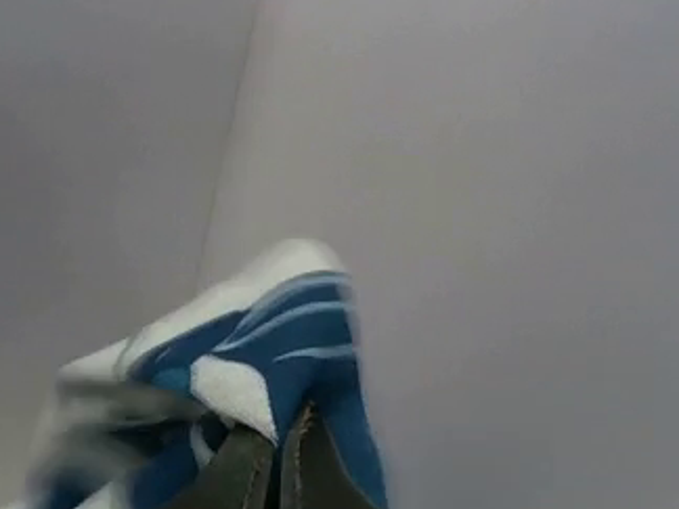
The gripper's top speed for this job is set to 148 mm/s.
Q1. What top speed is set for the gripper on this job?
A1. 148 mm/s

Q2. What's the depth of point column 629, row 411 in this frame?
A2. About 265 mm.

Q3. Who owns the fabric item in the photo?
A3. Can't tell from the photo.

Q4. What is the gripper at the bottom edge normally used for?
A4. It is used for grasping and holding objects so they can be moved.

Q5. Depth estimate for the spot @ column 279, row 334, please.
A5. About 142 mm.

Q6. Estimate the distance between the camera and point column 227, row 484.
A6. About 101 mm.

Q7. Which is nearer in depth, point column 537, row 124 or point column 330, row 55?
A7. Point column 537, row 124.

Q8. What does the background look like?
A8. It is a plain, pale grey surface with a faint line running down the left part.

